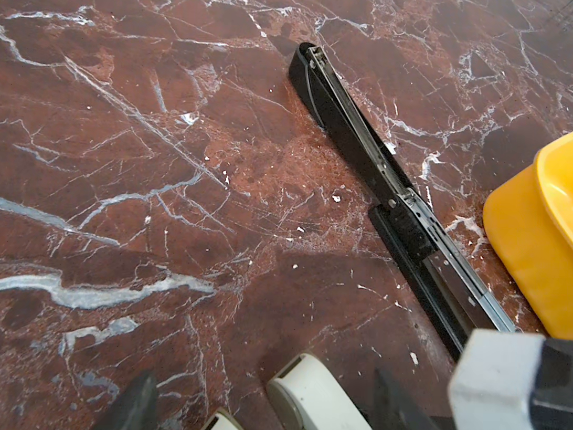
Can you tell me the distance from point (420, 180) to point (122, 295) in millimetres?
250

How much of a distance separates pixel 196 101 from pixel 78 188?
10.2 cm

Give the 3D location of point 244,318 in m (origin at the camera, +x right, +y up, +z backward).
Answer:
(-0.025, -0.056, -0.213)

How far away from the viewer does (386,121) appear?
1.082 feet

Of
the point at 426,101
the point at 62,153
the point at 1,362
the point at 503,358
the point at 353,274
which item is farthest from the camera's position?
the point at 426,101

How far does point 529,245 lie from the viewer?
0.921ft

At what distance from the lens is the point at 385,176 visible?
10.29 inches

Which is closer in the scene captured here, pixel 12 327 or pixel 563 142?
pixel 12 327

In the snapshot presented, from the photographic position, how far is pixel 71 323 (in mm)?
177

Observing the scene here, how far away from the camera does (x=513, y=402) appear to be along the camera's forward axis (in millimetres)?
98

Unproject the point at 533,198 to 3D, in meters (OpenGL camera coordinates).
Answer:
(0.179, 0.013, -0.271)

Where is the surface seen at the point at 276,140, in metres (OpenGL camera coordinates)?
(-0.008, 0.055, -0.272)

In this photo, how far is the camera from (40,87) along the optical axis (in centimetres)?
21.4

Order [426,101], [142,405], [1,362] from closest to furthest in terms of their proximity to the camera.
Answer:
[142,405]
[1,362]
[426,101]

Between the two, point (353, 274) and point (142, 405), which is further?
point (353, 274)

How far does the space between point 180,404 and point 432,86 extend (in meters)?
0.36

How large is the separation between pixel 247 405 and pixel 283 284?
6.6 centimetres

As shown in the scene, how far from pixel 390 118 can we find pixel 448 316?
0.17m

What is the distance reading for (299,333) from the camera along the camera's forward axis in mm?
223

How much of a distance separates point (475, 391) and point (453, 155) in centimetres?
28.3

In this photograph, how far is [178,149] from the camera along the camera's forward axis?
0.775ft

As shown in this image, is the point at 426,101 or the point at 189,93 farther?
the point at 426,101

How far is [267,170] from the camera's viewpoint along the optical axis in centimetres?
25.8
